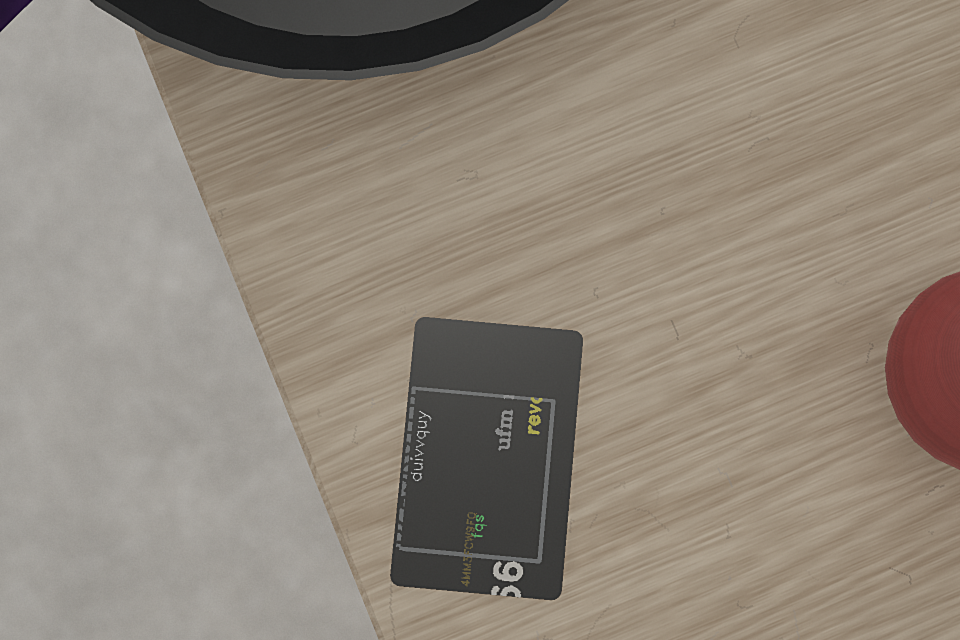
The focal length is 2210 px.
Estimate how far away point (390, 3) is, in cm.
72.1
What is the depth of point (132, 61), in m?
1.630
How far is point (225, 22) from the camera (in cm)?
71.0
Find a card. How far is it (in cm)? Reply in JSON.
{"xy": [487, 458], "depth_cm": 69.8}
